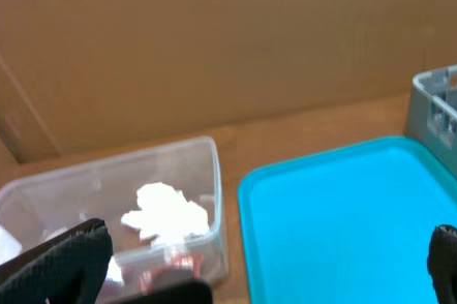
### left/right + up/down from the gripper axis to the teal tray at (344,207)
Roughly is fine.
Right: 103 mm, then down: 247 mm

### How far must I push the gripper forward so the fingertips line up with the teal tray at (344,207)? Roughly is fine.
~300 mm

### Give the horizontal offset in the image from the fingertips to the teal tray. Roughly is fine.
Right: 103 mm

